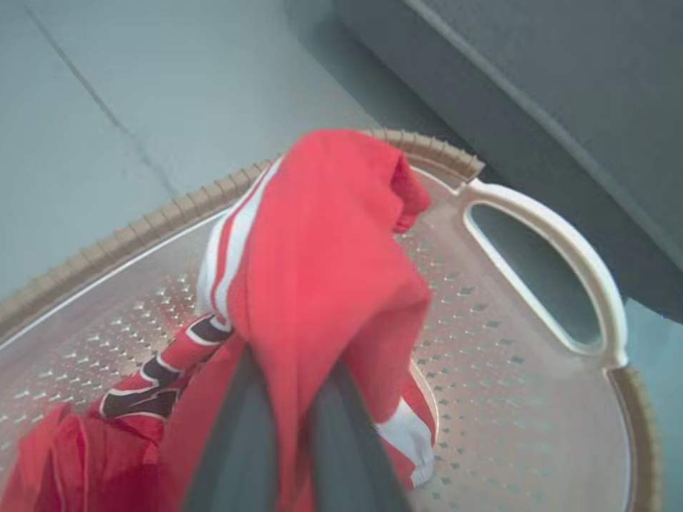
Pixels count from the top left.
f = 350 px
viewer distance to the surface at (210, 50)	0.354 m
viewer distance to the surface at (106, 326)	0.155 m
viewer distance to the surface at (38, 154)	0.265 m
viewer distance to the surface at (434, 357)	0.261 m
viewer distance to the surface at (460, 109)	0.306 m
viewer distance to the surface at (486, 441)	0.229 m
